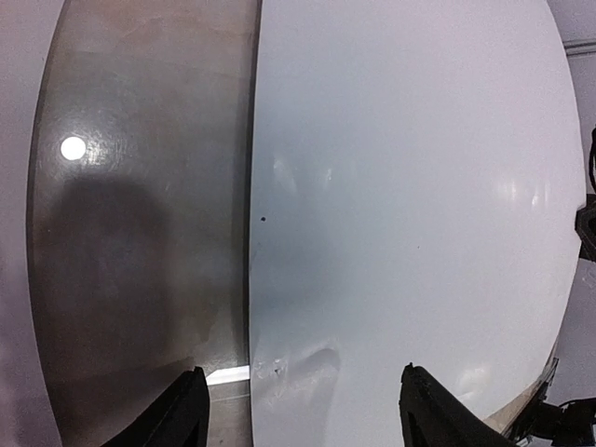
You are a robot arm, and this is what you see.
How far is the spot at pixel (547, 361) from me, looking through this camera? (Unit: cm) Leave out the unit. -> 45.9
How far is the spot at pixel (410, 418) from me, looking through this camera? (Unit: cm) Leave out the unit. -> 8.3
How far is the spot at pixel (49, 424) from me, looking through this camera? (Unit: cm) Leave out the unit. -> 7.2
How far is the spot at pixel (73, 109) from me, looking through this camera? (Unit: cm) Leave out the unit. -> 7.6
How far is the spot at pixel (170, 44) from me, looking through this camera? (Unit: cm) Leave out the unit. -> 9.0
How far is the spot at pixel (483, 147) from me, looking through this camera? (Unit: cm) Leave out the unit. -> 18.7
